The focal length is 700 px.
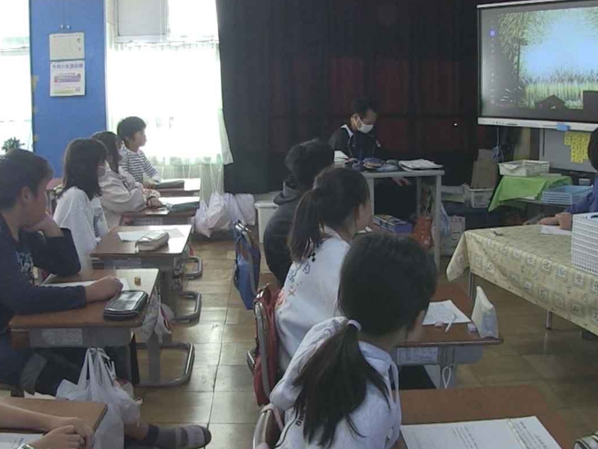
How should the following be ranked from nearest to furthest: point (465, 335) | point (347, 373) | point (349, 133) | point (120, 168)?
1. point (347, 373)
2. point (465, 335)
3. point (120, 168)
4. point (349, 133)

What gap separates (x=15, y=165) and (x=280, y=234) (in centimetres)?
101

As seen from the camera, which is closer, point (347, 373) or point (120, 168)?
point (347, 373)

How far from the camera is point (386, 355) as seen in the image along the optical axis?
4.51ft

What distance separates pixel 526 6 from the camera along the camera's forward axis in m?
5.11

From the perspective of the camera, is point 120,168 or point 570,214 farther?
point 120,168

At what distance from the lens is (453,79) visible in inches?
239

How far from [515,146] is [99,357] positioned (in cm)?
479

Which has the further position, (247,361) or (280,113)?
(280,113)

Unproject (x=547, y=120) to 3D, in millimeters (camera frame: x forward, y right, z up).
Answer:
(5089, 1805, 759)

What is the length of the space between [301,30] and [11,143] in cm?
251

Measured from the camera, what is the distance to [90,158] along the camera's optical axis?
3.30m

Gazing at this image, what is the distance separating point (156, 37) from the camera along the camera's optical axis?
19.5ft

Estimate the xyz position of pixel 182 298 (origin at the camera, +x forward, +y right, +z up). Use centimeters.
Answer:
(464, -77, -49)

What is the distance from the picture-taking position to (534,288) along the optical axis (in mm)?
2960

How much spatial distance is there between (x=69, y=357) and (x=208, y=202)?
12.7 feet

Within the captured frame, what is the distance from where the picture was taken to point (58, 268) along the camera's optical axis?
2661 mm

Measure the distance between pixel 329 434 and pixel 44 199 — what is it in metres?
1.48

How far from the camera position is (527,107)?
526 centimetres

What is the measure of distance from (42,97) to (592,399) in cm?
465

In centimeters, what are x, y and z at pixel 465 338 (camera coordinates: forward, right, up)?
(205, 49, -33)

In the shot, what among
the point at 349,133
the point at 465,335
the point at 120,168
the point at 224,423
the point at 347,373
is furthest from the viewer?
the point at 349,133

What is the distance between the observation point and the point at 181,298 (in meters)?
4.64
